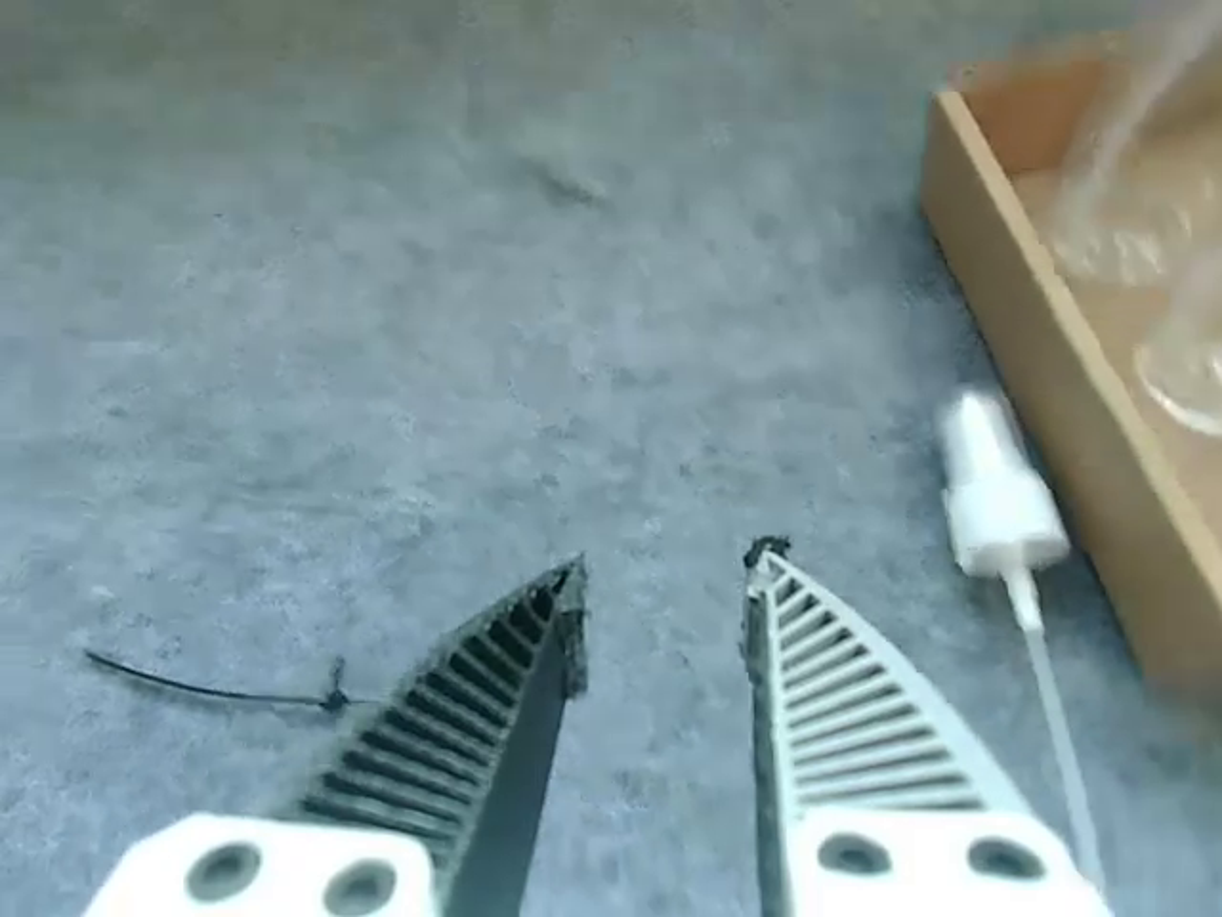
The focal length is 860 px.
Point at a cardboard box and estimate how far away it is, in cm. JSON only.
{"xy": [1135, 478], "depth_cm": 17.3}
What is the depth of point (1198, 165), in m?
0.243
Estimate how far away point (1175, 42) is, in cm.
17.4
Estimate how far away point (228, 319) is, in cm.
27.4
